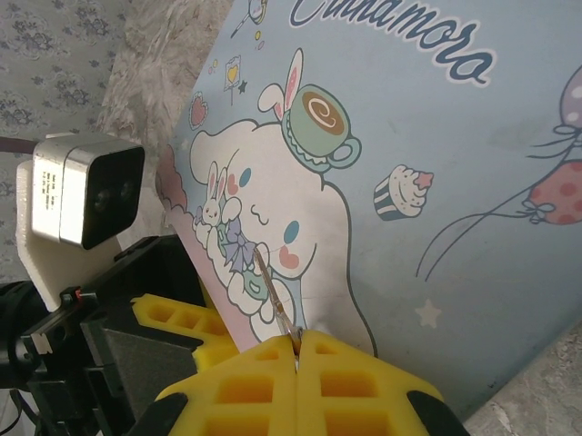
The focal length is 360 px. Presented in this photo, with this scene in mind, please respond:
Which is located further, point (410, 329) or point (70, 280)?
point (70, 280)

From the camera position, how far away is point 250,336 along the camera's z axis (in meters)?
0.122

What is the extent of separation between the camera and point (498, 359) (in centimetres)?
7.7

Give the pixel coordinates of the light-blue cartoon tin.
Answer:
[436, 182]

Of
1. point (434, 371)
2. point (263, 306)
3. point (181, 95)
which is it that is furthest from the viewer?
point (181, 95)

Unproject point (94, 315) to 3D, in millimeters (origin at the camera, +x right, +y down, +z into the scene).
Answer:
(-77, 38, 137)

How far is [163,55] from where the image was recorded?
1.334ft

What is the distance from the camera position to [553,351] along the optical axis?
12.3cm

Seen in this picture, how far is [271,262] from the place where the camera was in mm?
123

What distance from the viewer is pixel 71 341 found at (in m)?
0.144

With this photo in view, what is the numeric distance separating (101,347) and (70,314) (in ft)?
0.079

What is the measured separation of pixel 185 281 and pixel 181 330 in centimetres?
6.5

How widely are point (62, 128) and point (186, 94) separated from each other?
0.351 m

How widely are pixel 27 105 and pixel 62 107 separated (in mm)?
45

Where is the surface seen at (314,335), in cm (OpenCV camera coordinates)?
(0.5, 2.9, 8.9)

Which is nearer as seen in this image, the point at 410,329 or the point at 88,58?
the point at 410,329

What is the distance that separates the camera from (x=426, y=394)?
0.062 m

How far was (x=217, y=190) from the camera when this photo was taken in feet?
0.488
